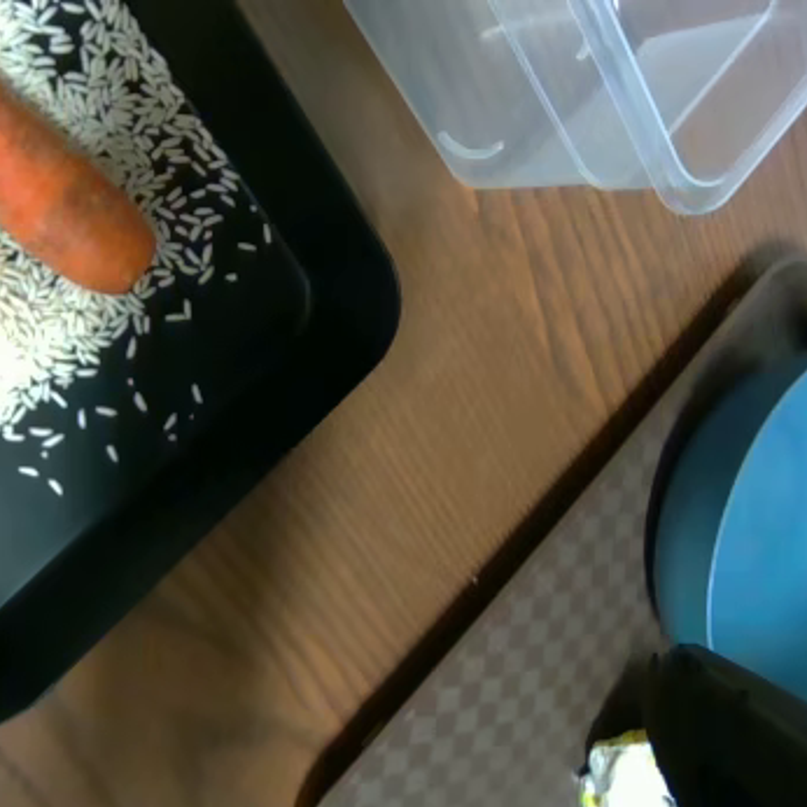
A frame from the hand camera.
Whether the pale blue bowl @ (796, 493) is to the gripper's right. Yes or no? yes
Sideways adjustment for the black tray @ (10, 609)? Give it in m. left 0.087m
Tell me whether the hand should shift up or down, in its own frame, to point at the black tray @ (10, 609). down
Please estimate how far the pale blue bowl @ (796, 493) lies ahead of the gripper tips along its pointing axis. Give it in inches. 11.8in
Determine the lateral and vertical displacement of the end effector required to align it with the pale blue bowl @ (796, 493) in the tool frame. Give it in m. right 0.289m, down 0.154m
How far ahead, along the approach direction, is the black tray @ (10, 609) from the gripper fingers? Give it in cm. 11.3cm
